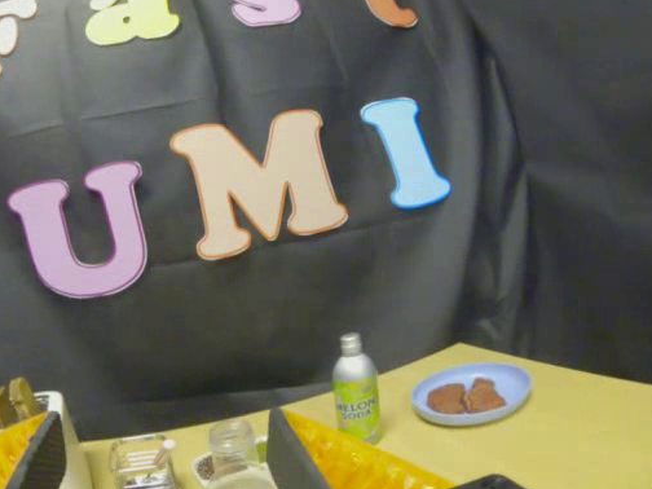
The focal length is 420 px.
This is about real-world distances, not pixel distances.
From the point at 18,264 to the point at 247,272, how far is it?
0.472 meters

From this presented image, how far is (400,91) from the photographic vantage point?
1.034 m

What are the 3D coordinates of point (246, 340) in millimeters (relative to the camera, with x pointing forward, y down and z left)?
(829, 224, 154)

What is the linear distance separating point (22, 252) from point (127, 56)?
0.560 m

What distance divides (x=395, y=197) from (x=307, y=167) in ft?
0.726

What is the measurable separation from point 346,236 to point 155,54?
2.068 ft

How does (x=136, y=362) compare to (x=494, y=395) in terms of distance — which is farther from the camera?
(x=136, y=362)

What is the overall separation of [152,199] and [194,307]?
262 mm

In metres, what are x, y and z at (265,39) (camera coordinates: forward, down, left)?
(0.919, -0.570, 0.106)

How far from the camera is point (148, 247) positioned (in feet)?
2.539

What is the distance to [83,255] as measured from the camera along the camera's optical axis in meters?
0.729

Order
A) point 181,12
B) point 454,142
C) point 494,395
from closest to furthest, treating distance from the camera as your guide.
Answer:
point 494,395 → point 181,12 → point 454,142

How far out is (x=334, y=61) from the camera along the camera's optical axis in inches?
38.42

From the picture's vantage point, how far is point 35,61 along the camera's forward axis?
2.348 ft

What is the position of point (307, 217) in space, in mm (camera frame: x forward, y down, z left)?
(894, -63, 38)

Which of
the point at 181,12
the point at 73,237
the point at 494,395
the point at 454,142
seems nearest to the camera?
the point at 494,395

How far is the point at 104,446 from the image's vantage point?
22.53 inches

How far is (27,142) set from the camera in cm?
70.0

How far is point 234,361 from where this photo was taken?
819 mm

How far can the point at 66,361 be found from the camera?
2.282ft

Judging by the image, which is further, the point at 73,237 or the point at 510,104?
the point at 510,104

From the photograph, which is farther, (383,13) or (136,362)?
(383,13)

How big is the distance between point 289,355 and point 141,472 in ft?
1.598
